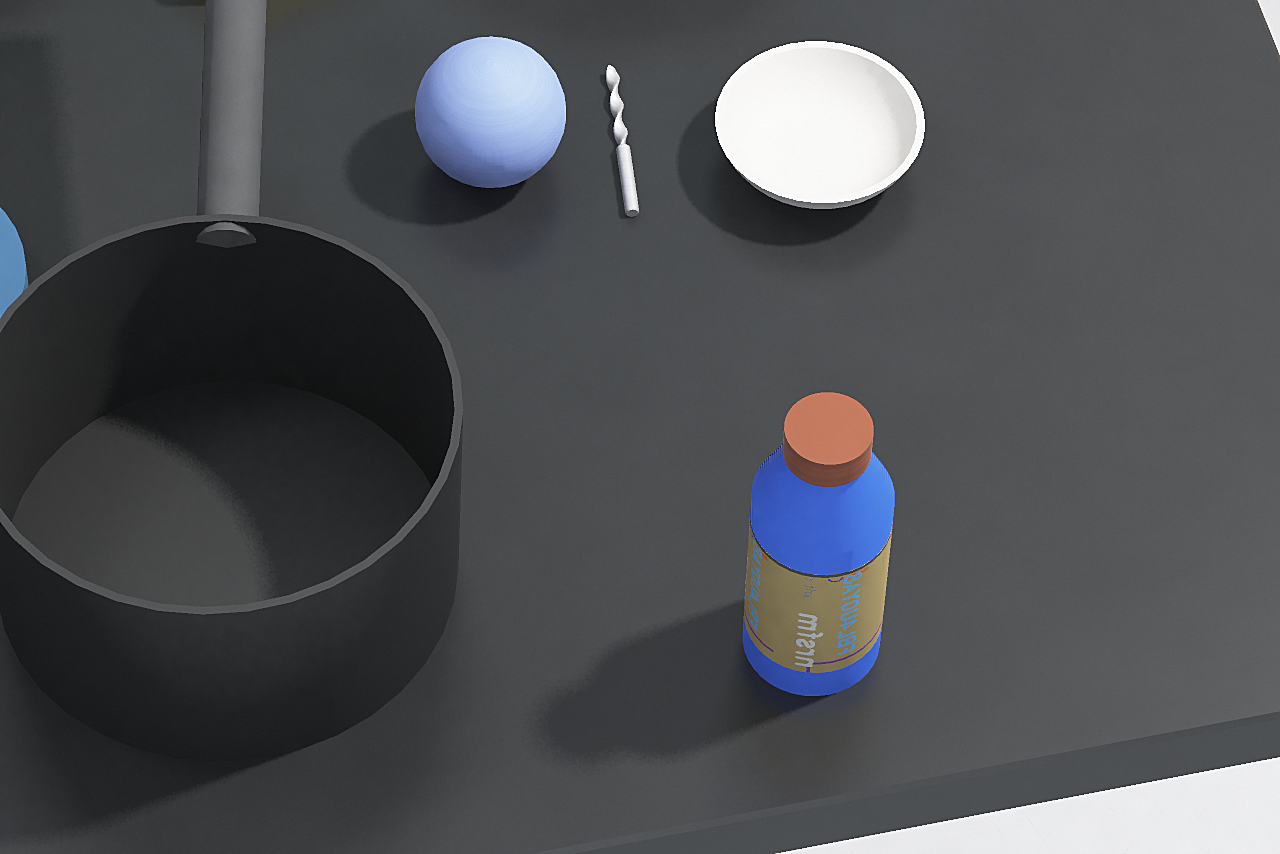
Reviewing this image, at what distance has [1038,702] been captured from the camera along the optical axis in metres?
1.767

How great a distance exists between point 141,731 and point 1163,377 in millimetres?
402

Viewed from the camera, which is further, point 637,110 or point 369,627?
point 637,110

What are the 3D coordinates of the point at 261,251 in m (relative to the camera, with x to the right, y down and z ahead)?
(-0.134, -0.062, 1.778)

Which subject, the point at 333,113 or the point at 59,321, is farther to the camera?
the point at 333,113

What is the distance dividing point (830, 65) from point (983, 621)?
0.819ft

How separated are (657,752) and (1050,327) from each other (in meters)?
0.239

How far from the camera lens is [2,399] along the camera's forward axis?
1756 millimetres

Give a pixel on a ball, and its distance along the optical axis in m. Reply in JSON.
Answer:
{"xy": [490, 112], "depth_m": 1.855}

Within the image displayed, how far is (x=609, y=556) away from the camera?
5.905 ft

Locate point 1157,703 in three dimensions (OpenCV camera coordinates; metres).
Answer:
(0.182, 0.097, 1.767)

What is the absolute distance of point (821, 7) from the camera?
195.5 cm

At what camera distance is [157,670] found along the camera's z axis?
170.0 cm

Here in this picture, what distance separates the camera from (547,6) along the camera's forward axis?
6.407ft

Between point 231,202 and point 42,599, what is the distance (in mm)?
165

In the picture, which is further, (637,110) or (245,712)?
(637,110)

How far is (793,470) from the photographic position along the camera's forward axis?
1.682 m

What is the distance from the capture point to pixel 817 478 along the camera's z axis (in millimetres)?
1677
